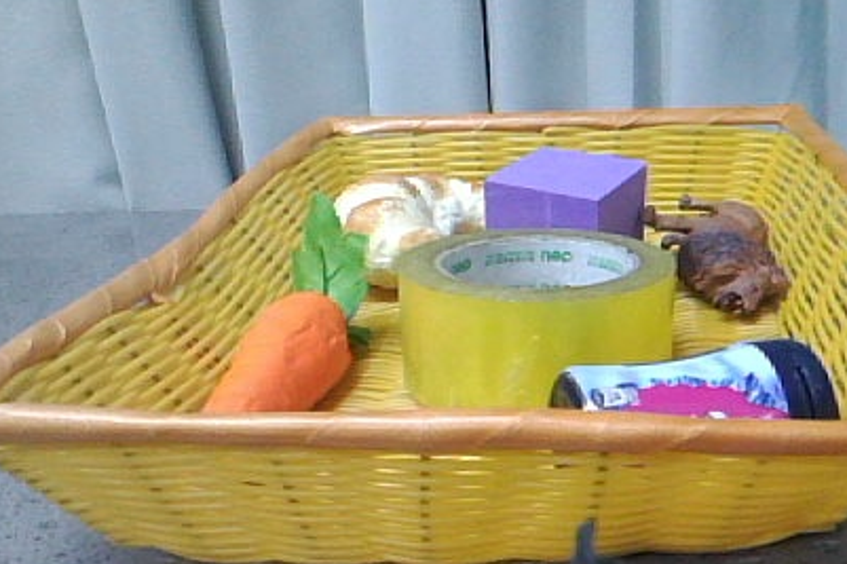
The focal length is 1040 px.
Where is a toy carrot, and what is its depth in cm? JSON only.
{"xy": [292, 355], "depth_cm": 38.6}
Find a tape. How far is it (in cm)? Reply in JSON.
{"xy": [499, 307], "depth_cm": 36.7}
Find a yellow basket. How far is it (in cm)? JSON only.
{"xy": [284, 501], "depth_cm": 27.5}
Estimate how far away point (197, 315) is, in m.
0.420
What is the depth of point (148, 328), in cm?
38.2
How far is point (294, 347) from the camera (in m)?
0.390
